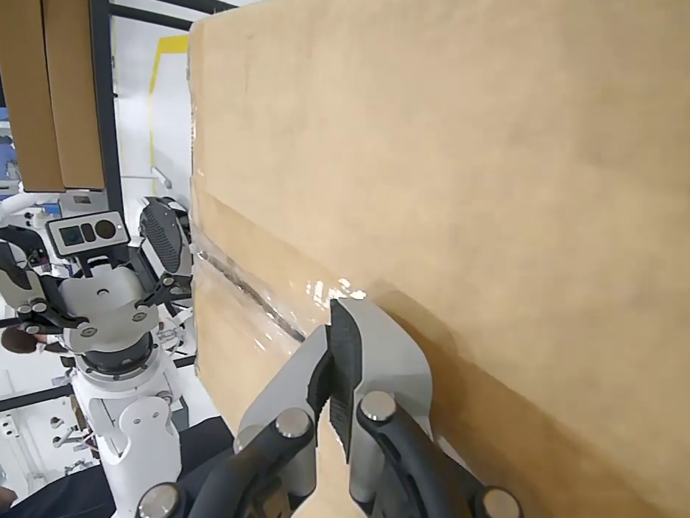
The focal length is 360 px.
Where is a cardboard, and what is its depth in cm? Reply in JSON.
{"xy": [15, 4], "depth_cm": 42.9}
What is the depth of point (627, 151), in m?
0.070
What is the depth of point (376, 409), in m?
0.077
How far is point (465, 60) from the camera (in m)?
0.079
